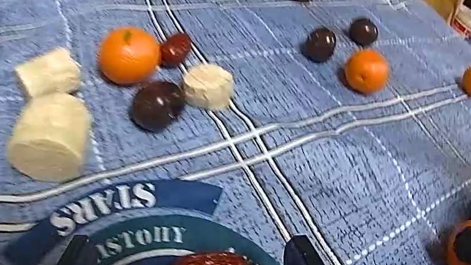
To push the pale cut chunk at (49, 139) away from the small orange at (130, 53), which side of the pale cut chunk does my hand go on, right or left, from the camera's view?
Right
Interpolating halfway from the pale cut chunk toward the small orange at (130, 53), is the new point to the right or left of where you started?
Right
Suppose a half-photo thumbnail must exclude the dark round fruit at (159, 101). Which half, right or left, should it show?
Right
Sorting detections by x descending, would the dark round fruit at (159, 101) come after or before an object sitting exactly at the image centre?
After
